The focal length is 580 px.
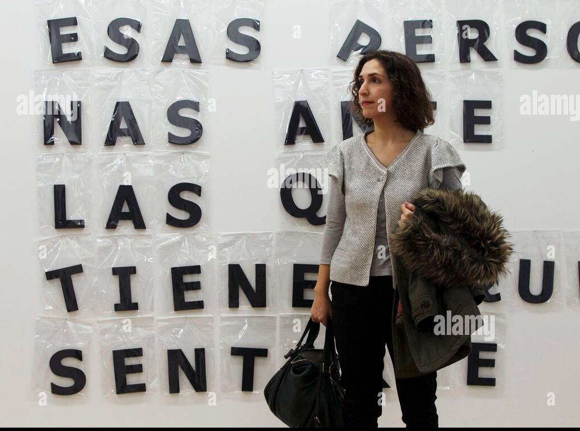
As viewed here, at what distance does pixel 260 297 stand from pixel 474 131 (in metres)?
1.14

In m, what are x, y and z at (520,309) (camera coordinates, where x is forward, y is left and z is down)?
(2.45, -0.97, 0.40)

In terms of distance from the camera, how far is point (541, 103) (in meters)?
2.44

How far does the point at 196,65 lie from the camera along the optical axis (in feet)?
7.96

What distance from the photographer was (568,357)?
2462 mm

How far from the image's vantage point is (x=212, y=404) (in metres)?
2.46

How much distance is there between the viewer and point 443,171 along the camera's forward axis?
182 cm

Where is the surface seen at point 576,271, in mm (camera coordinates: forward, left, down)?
(2455, -1216, 237)

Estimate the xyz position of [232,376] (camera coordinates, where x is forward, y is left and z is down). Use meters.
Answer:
(2.45, 0.24, 0.68)

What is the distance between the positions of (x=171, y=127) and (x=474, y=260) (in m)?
1.37

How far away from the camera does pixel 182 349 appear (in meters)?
2.45

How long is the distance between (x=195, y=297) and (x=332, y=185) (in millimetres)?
869

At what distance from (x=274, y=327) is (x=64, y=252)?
0.93 meters

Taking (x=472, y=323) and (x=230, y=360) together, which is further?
(x=230, y=360)

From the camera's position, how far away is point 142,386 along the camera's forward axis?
245 cm

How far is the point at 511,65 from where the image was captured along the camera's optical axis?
2430 millimetres

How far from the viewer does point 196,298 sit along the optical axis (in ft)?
8.04

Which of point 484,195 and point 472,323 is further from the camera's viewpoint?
point 484,195

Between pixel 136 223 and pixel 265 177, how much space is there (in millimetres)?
569

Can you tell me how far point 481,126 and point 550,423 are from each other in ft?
4.21

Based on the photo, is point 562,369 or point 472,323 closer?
point 472,323
